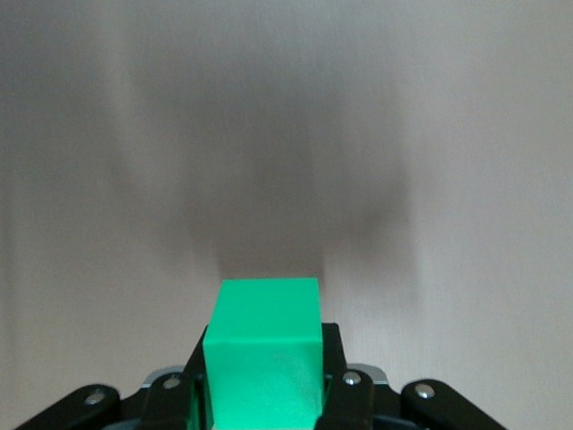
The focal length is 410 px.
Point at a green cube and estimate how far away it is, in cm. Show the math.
Pixel: (261, 345)
Edge pixels: (204, 354), (321, 354)
Span in pixels = 321 - 204 = 117 px
Real span ≈ 3.3 cm
Distance = focal length * real span / span in pixels = 410 * 3.3 / 117 = 11.6 cm
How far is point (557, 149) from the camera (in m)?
0.184
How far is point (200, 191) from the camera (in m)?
0.197
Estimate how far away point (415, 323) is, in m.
0.191
